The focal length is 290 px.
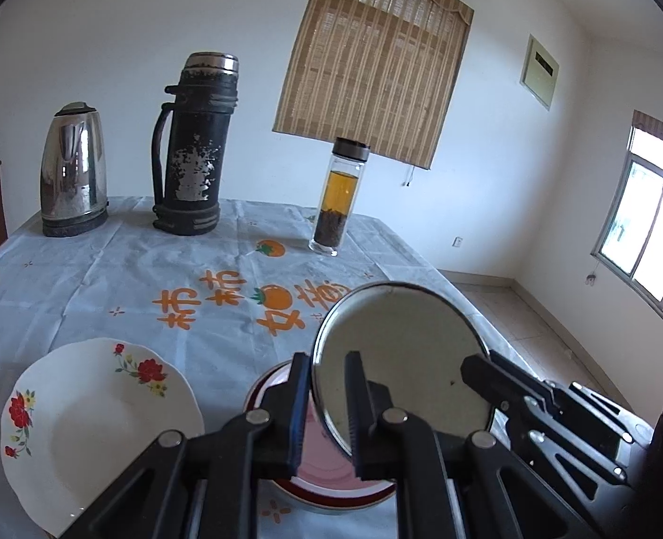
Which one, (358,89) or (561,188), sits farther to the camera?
(561,188)

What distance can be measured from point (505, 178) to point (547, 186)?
767 mm

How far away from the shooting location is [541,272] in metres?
2.66

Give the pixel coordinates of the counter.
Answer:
(101, 272)

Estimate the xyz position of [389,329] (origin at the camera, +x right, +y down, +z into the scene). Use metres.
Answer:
(0.033, 0.033, 0.157)

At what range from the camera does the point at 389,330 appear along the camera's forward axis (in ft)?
0.51

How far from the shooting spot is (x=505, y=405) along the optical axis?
11.1 centimetres

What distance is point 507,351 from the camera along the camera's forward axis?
410 millimetres

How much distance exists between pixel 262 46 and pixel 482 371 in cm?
185.0

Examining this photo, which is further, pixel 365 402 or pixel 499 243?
pixel 499 243

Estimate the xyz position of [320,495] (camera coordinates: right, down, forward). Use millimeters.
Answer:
(-6, 126, 125)

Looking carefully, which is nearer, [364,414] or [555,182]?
[364,414]

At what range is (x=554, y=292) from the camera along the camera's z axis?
248.6 cm

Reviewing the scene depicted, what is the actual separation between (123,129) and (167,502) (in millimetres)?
1939

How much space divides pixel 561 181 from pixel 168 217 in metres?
3.61

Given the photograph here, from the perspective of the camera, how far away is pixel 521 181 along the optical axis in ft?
7.58

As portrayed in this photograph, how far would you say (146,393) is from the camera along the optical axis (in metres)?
0.18

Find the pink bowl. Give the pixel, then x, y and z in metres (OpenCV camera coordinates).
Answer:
[332,477], at (0.001, 0.122, 0.137)

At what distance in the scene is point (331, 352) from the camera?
13.5 cm
